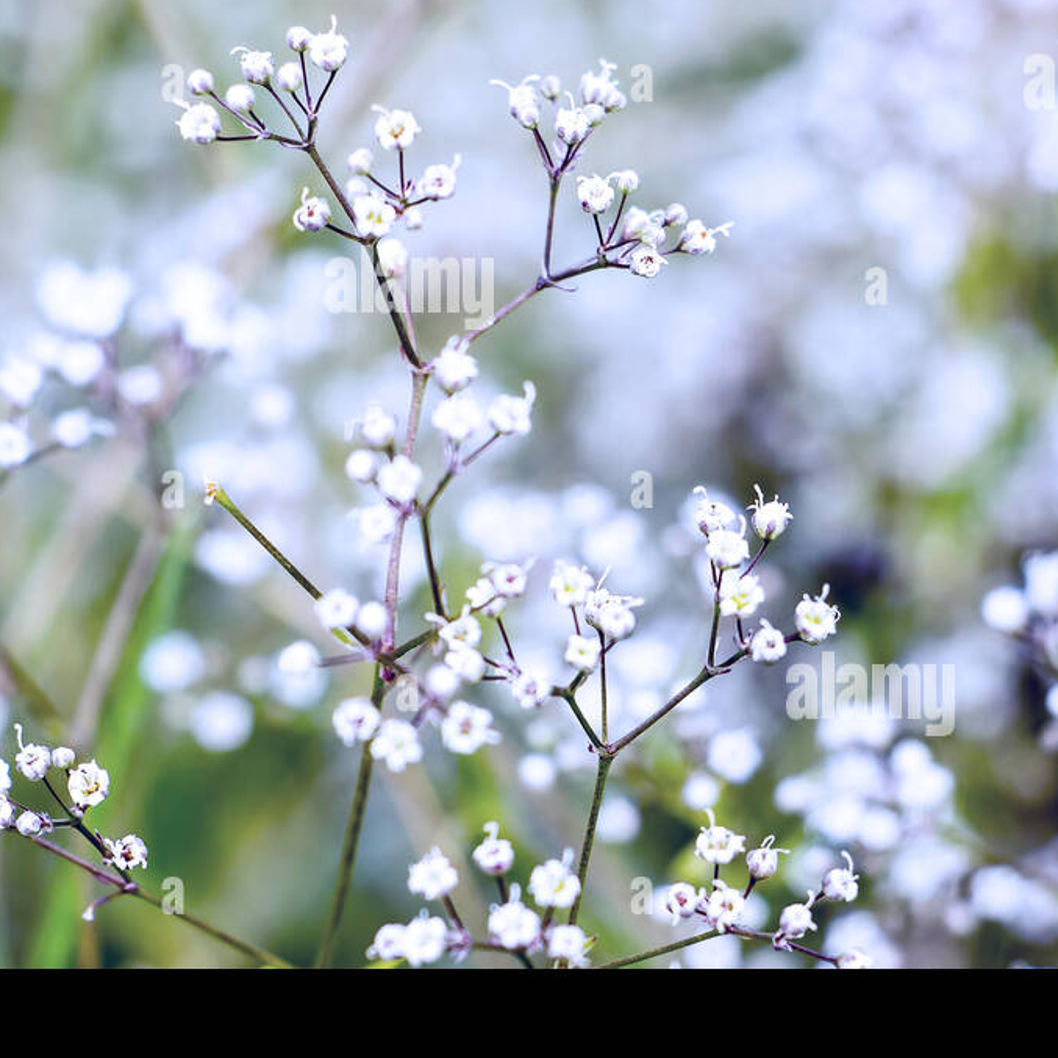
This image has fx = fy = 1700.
### Report the depth value at the gypsophila sprig at (471,425). In mm, please. Format: JSON
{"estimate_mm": 274}

### Please tell me the depth of the thin stem at (350,838) as seen from the camera. In mm, please. Format: JSON
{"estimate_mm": 296}

